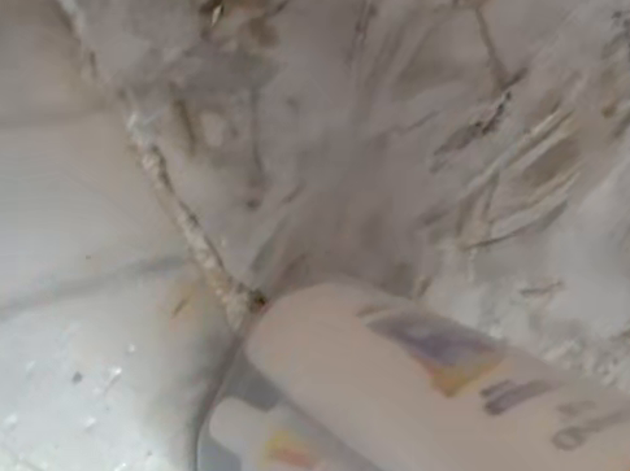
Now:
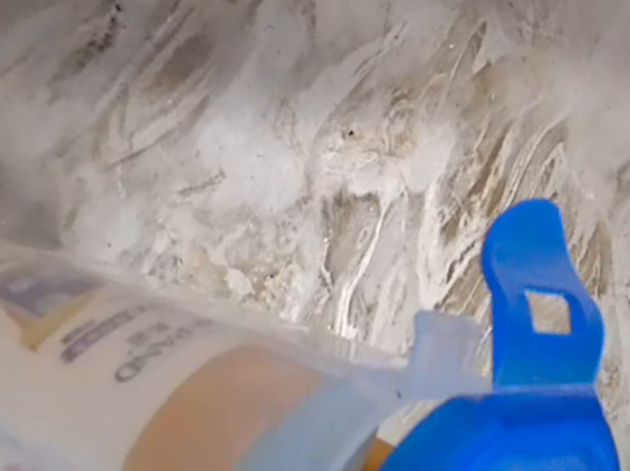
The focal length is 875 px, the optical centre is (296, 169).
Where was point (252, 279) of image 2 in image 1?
hidden
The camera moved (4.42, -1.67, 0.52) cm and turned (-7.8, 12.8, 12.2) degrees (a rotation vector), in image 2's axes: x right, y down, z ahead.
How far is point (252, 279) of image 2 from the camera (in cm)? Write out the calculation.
In image 1: hidden, so can't triangulate
Estimated depth ≈ 29.4 cm
